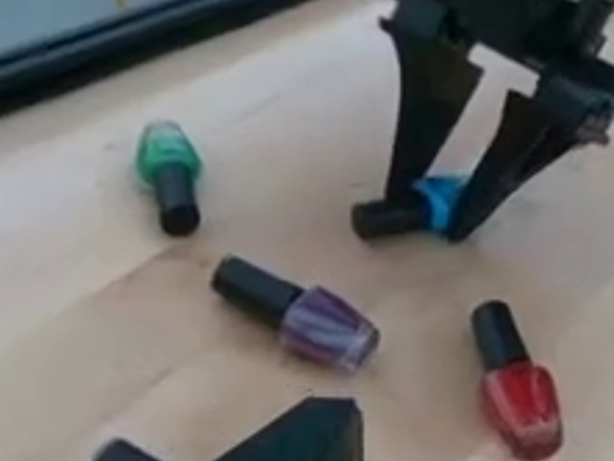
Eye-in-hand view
How far apart are the surface at (276, 323) and the surface at (493, 420) in real space, point to point?
=> I get 3.2 inches.
So how much further back is the surface at (162, 220) than the surface at (129, 437), then?
=> I'd say 2.9 inches.
From this vantage point, how far off is the surface at (493, 420)?
=> 11.4 inches from the camera.
Quick one: depth of the surface at (276, 323)?
=> Its depth is about 12.5 inches.
